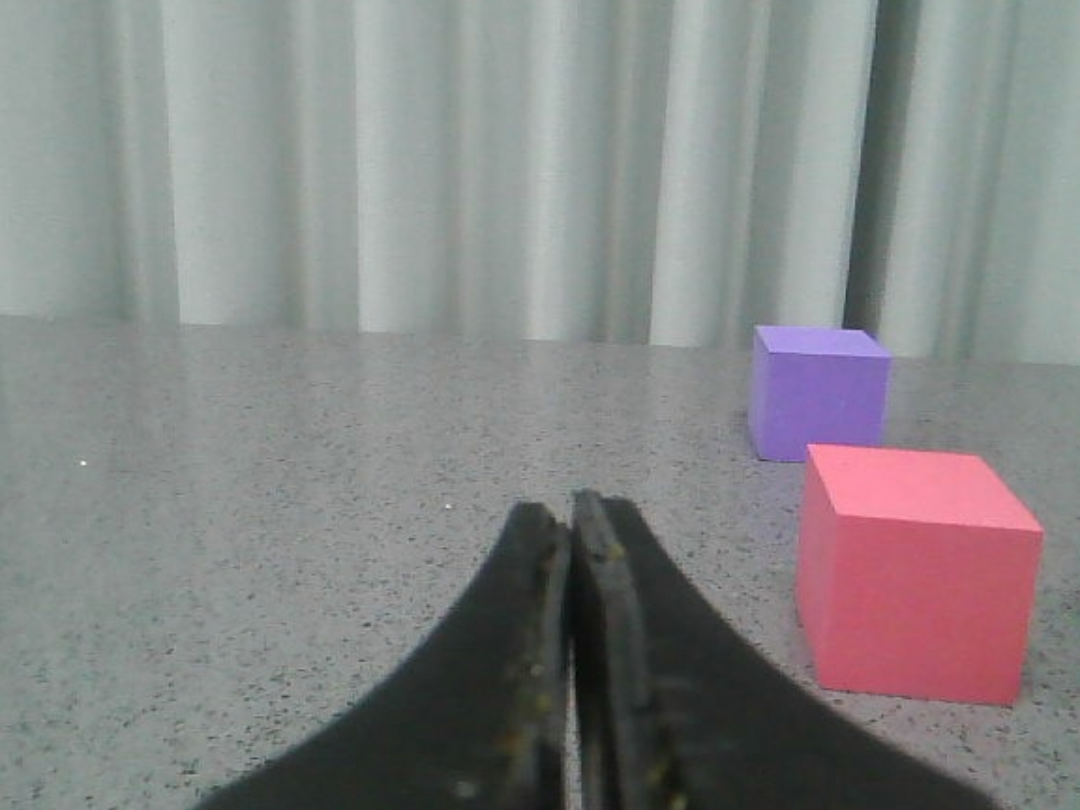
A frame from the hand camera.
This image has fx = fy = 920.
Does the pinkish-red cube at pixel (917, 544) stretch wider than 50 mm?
yes
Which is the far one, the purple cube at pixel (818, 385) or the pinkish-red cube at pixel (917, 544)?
The purple cube is farther.
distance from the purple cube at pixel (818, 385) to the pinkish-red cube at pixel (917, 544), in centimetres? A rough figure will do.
Around 20 cm.
